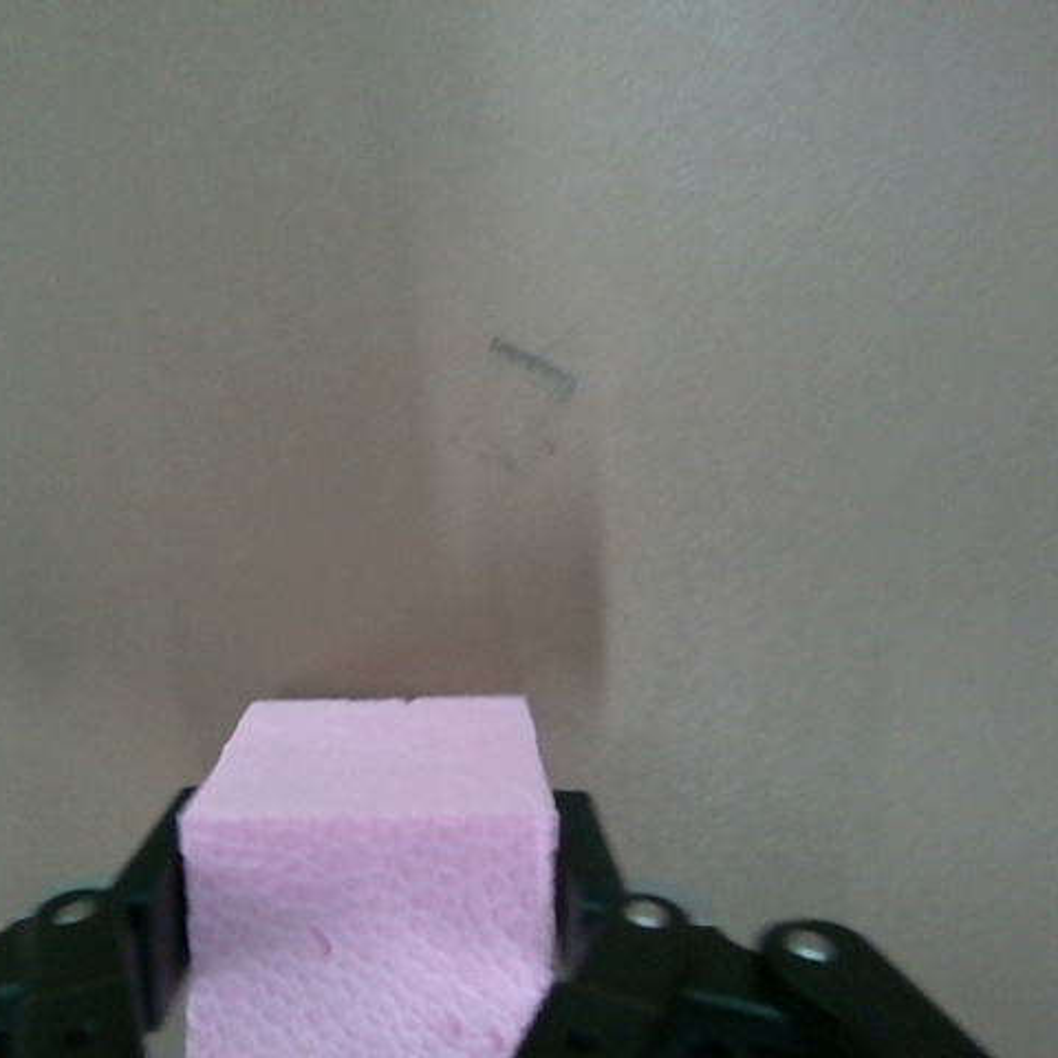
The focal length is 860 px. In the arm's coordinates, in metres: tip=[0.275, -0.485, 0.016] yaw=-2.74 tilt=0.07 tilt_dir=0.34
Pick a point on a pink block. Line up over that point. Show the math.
Pink block: pixel (369, 847)
Spot straight below the gripper: (383, 861)
Offset right in the picture ≈ 0.004 m
Offset up in the picture ≈ 0.021 m
Picture right, in the arm's axes = (cos(yaw), sin(yaw)) = (cos(-2.74), sin(-2.74)) = (-0.920, -0.391)
Picture up, in the arm's axes = (-sin(yaw), cos(yaw)) = (0.391, -0.920)
Move = offset right · picture right + offset up · picture up = 0.004 · (-0.920, -0.391) + 0.021 · (0.391, -0.920) = (0.005, -0.021) m
New position = tip + move = (0.275, -0.485) + (0.005, -0.021) = (0.280, -0.506) m
Distance to move = √(0.005² + (-0.021)²) = 0.022 m
Lined up to begin with (within 0.02 m)? 0.022 ≥ 0.02, so no
